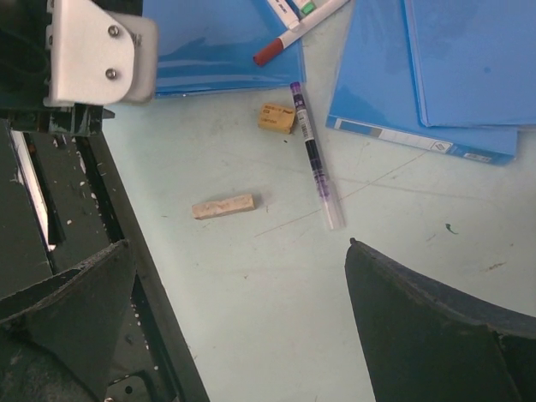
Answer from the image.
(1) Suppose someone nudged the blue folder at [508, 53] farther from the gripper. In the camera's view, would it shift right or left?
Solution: right
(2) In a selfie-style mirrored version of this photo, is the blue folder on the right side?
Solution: no
